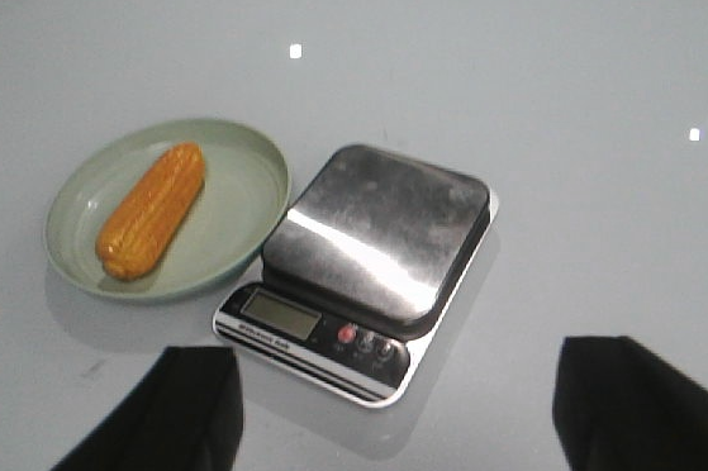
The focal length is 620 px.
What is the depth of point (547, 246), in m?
0.49
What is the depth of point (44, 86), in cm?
68.7
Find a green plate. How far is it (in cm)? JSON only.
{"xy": [242, 200], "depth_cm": 53.7}
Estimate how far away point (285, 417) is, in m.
0.41
